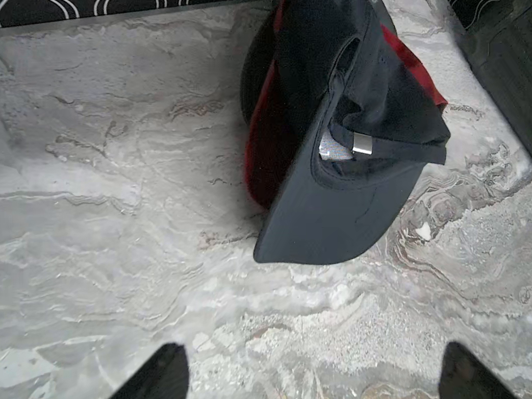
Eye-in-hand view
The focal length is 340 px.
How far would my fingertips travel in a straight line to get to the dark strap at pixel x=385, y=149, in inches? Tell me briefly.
Measured from the fingertips, the dark strap at pixel x=385, y=149 is 9.0 in away.
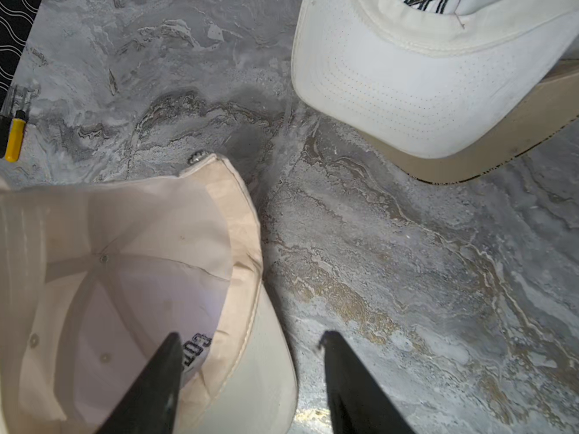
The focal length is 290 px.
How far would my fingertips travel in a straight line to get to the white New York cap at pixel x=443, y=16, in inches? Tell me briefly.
Measured from the fingertips, the white New York cap at pixel x=443, y=16 is 10.0 in away.
